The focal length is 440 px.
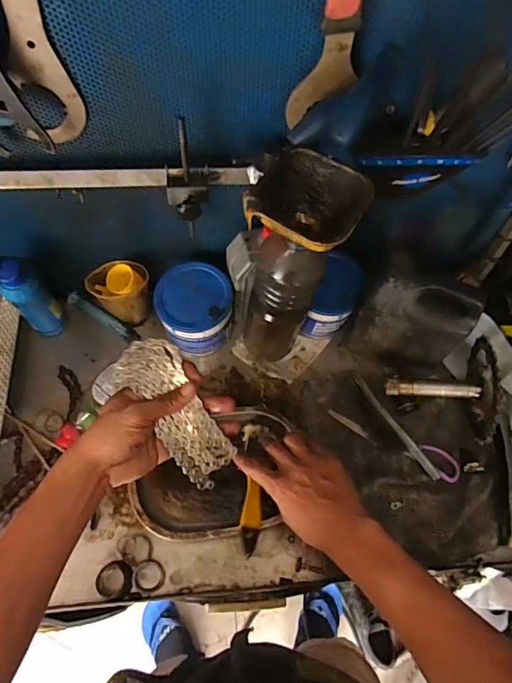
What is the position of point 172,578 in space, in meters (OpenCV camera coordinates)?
(-0.100, 0.282, 0.530)

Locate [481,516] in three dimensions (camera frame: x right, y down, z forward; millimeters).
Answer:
(286, 222, 565)

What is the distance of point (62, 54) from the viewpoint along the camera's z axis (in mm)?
378

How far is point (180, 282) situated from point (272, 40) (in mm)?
293

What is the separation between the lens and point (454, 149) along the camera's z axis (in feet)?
1.455

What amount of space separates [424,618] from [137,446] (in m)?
0.299

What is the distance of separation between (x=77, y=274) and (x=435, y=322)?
0.493 metres

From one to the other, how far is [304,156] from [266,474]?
33.3 centimetres

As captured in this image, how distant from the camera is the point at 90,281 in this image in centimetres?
61.3

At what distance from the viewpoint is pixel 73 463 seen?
0.405 metres

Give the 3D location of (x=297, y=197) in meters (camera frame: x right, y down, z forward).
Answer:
(0.040, -0.139, 0.428)

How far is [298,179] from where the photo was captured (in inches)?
16.63

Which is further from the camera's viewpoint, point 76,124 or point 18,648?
point 76,124

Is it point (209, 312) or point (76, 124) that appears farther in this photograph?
point (209, 312)

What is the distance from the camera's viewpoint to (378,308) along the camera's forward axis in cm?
56.3

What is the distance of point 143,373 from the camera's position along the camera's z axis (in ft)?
1.503

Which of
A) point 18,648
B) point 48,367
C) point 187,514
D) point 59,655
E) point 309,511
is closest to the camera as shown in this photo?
point 18,648

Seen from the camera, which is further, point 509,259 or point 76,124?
point 509,259

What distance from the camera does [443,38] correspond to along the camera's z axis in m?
0.374

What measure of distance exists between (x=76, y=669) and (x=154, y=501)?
92.9 centimetres

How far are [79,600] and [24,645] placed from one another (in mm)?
176

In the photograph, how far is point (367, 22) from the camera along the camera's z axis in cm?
36.2

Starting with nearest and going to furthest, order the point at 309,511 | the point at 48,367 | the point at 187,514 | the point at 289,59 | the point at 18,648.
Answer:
the point at 18,648 → the point at 289,59 → the point at 309,511 → the point at 187,514 → the point at 48,367
